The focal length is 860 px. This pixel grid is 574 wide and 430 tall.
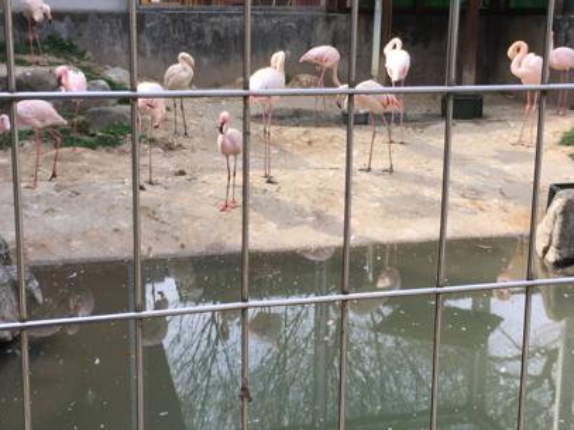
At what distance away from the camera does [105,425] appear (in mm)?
2794

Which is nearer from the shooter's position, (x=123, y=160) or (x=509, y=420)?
(x=509, y=420)

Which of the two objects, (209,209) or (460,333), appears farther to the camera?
(209,209)

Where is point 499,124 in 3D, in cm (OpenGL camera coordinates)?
(205, 87, -828)

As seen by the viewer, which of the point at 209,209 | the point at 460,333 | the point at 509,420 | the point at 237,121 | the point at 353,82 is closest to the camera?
the point at 353,82

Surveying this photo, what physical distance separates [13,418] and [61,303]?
1.07 m

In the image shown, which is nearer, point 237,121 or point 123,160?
point 123,160

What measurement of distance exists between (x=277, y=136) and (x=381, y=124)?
54.1 inches

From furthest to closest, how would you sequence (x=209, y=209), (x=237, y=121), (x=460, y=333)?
(x=237, y=121) → (x=209, y=209) → (x=460, y=333)

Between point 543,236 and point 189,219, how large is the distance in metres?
2.01

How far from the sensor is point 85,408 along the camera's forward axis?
9.49 ft

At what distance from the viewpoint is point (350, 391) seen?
3.08m

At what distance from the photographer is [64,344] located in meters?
3.36

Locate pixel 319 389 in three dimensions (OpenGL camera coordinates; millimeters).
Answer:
(117, -629, -3122)

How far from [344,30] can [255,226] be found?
16.9 feet

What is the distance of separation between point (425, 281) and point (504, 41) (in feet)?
21.6

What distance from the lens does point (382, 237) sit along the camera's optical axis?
492 centimetres

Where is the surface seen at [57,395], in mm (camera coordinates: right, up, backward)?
(-788, -618, -2965)

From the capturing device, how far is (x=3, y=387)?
3.02 metres

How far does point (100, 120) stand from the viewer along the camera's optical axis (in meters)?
7.02

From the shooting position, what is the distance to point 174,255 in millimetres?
4598

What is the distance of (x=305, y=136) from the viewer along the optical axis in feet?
24.6

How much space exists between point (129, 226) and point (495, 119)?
4834mm
